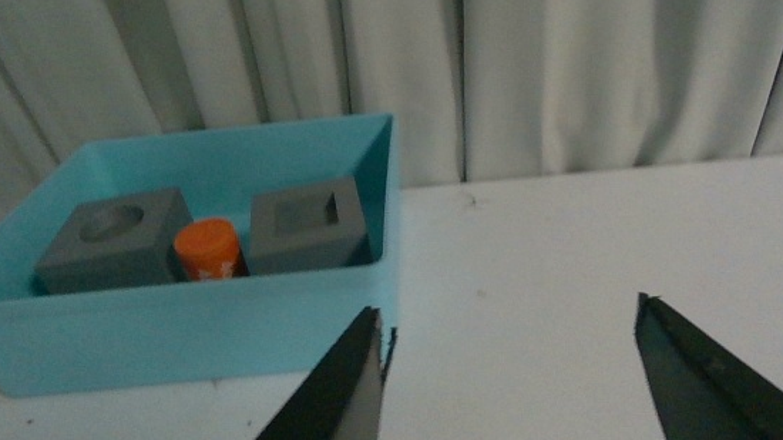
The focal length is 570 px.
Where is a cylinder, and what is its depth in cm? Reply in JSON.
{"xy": [209, 249], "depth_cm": 43.8}
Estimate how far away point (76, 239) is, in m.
0.46
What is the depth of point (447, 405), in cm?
40.0
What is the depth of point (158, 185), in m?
0.59
